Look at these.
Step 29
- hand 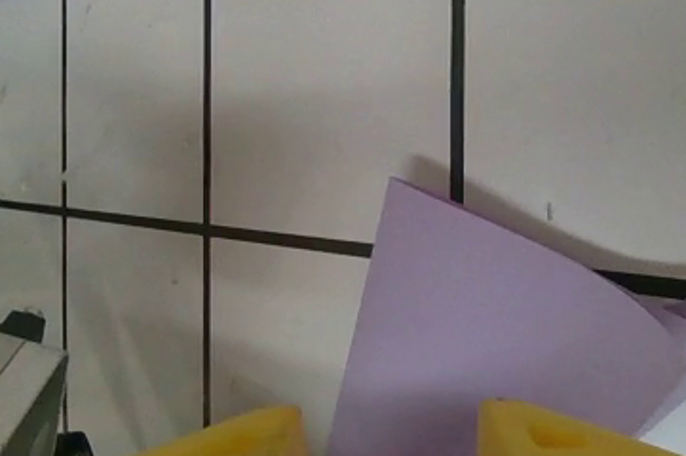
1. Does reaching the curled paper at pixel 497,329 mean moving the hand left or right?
Right.
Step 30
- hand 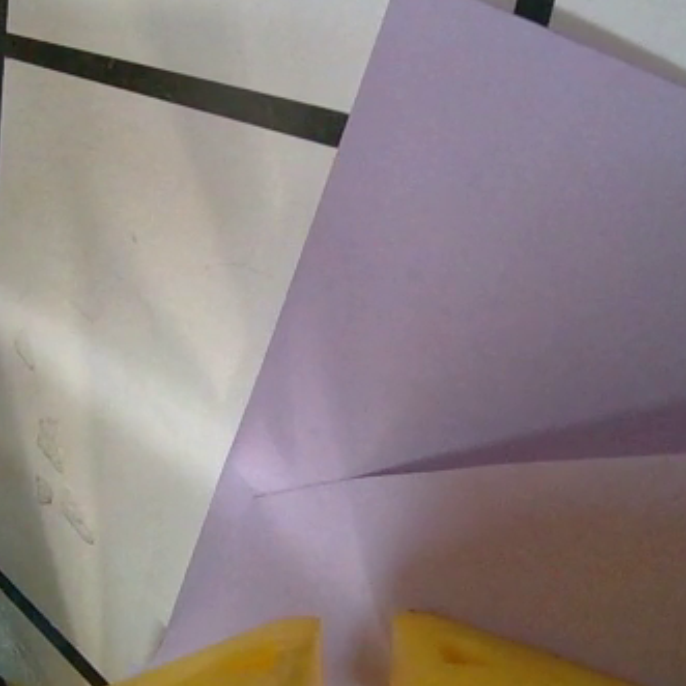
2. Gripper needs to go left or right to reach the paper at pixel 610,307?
Right.
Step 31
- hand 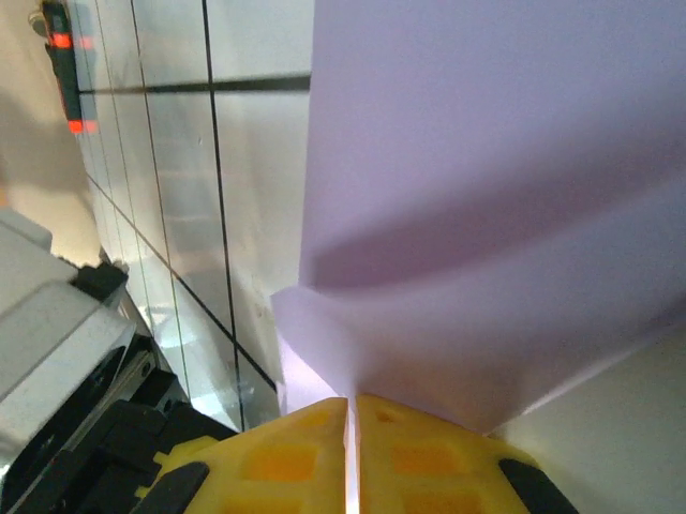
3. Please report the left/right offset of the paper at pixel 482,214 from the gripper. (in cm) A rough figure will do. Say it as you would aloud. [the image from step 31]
Two centimetres right.
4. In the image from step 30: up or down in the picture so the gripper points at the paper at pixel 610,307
Up.
